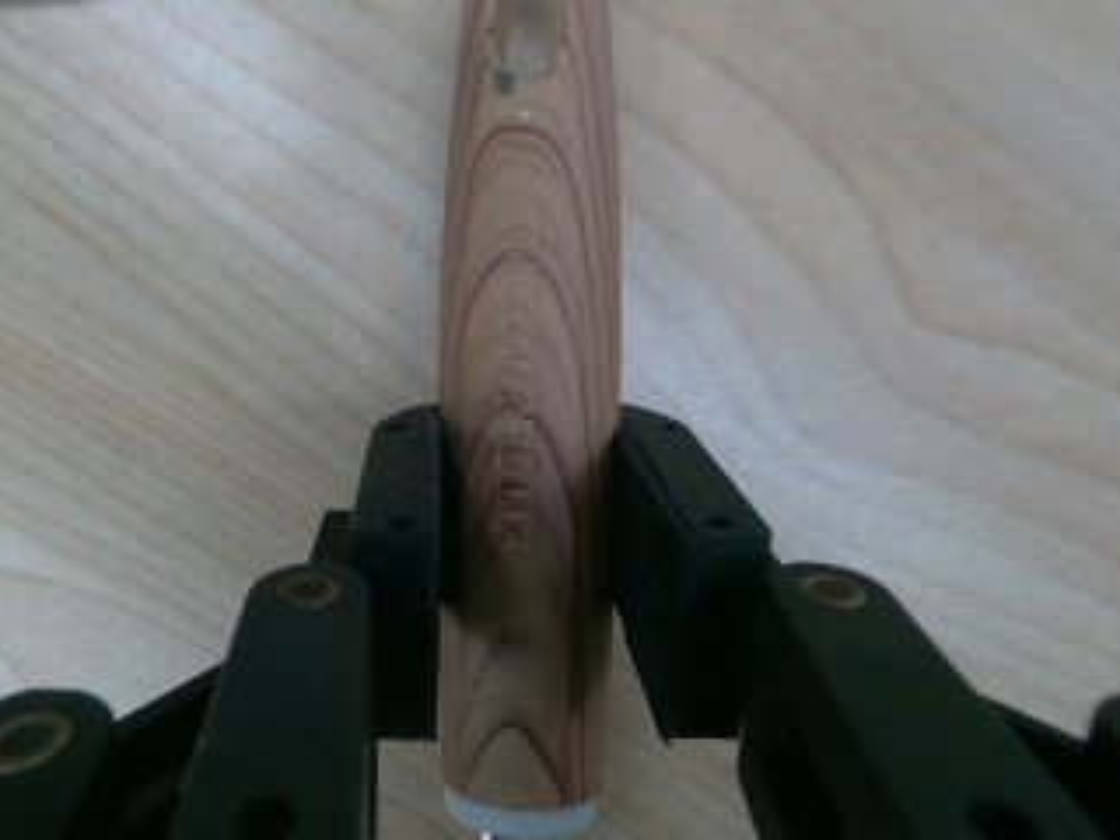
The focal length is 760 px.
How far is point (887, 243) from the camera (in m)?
0.115
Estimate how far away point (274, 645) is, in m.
0.062
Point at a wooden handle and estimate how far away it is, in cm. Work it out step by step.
Location: (526, 376)
Opposite edges: (442, 406), (617, 406)
Apparent size = 617 - 442 = 175 px
Real size ≈ 2.1 cm
Depth = focal length * real size / apparent size = 760 * 2.1 / 175 = 9.1 cm
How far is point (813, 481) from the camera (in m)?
0.116
